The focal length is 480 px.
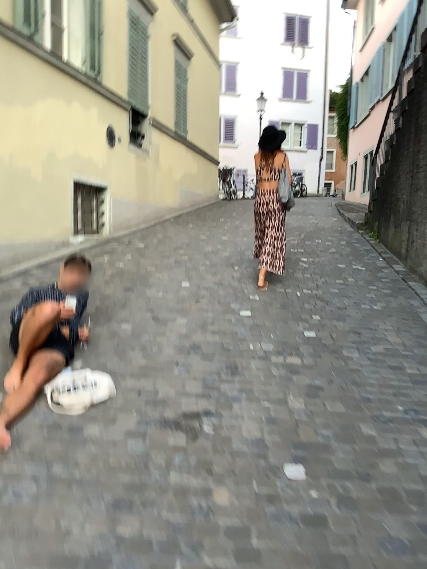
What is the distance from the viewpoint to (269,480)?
2.09 metres

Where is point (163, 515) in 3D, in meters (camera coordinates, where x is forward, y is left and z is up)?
(1.85, 0.19, -0.88)

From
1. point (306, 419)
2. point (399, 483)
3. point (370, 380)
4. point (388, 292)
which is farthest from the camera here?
point (388, 292)

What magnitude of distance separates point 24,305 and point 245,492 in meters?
1.81

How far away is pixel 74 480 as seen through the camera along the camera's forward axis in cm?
203

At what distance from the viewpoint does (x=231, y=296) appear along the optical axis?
15.2ft

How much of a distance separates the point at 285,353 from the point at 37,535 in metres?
2.10

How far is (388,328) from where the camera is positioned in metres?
4.04

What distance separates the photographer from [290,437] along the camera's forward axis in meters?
2.41

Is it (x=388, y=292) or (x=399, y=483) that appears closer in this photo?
(x=399, y=483)

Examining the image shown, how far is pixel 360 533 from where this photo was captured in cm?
182

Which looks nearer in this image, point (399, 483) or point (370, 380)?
point (399, 483)

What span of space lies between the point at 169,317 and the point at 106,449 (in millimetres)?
1938

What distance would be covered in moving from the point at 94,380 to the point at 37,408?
33 cm

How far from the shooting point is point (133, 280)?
4803mm

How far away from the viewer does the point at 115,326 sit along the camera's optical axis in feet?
12.8

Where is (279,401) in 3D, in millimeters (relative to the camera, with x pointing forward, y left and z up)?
(2760, -372, -665)

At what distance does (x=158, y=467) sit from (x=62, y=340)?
1.06 m

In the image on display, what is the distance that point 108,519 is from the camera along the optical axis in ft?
5.99

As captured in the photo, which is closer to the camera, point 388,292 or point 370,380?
point 370,380

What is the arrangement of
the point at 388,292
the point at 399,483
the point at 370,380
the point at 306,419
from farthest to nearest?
the point at 388,292
the point at 370,380
the point at 306,419
the point at 399,483

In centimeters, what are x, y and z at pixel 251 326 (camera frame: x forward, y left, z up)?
(399, -31, -35)

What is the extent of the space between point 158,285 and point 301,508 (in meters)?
3.08
